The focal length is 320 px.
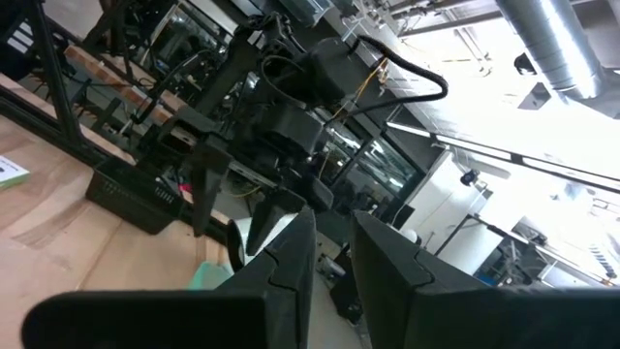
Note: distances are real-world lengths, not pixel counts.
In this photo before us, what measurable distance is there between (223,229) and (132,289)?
1.122 ft

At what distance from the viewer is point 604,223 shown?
3.73 meters

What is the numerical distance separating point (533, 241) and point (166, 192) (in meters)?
5.14

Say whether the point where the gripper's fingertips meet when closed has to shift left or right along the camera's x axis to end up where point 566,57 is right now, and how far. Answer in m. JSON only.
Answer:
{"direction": "right", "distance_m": 1.593}

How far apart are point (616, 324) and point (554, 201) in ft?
16.73

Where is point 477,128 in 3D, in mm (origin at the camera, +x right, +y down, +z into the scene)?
(2098, -534, 3875)

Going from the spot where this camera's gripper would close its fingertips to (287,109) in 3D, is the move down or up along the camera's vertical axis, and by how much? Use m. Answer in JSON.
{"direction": "up", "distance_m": 0.078}

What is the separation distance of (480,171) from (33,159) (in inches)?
213.65

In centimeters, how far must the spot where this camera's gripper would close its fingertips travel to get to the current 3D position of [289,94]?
22.9

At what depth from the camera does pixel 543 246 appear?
4289mm

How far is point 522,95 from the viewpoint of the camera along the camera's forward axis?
9.245 feet

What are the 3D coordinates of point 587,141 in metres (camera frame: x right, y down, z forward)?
(2.422, -0.262, 2.685)

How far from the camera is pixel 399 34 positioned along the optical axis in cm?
363.6

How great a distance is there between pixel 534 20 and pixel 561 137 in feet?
5.29

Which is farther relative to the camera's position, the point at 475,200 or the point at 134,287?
the point at 475,200

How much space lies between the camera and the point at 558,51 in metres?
1.91

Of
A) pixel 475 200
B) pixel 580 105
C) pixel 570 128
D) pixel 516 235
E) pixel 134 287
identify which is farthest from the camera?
pixel 475 200

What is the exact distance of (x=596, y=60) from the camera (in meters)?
1.96

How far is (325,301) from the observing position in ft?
11.05

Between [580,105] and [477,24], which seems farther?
[477,24]

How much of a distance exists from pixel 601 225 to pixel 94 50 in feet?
17.13

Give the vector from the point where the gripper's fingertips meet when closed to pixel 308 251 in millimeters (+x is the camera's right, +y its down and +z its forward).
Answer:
(-10, 1, -34)

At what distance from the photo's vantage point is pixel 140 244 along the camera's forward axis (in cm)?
49.7

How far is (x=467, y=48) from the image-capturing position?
122.50 inches

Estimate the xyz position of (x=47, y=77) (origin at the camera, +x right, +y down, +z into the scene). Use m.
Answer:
(-0.456, -0.165, 0.542)

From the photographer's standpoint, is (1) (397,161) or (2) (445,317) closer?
(2) (445,317)

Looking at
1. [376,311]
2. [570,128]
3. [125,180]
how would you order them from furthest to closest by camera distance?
[570,128] > [125,180] > [376,311]
